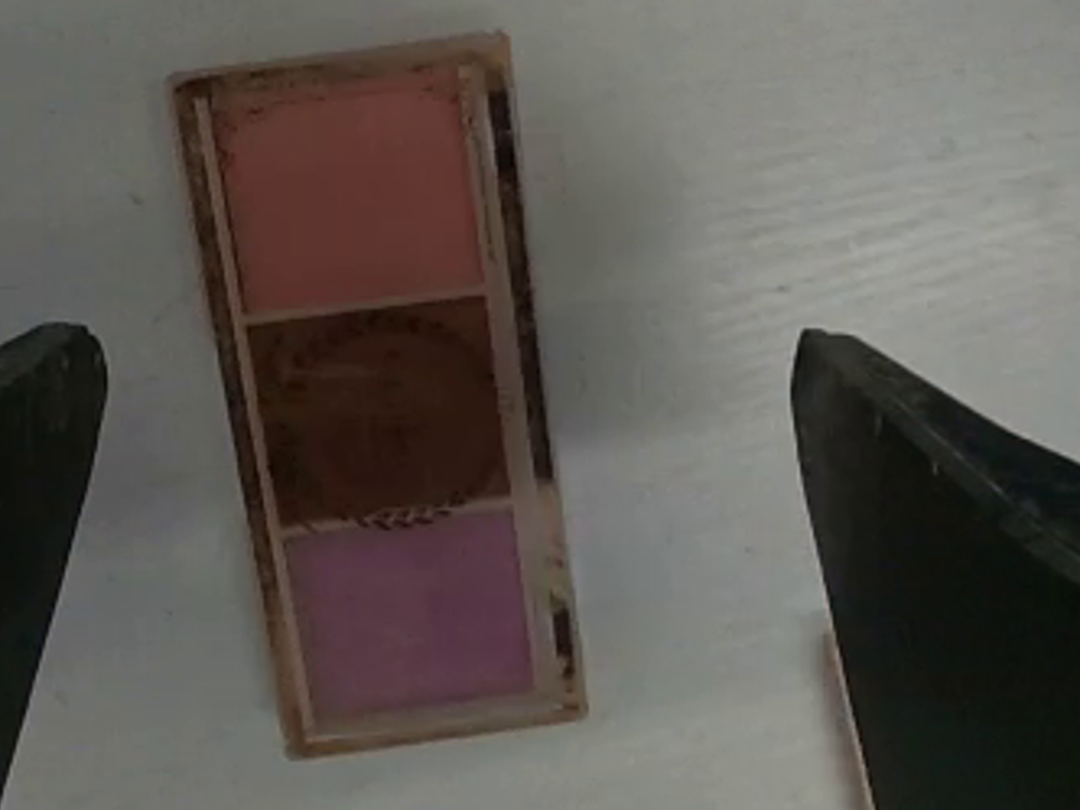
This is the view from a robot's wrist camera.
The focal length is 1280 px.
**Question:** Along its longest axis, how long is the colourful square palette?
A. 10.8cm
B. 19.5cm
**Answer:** A

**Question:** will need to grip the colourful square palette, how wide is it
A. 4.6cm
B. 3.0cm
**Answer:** A

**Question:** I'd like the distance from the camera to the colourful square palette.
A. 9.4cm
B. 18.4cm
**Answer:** B

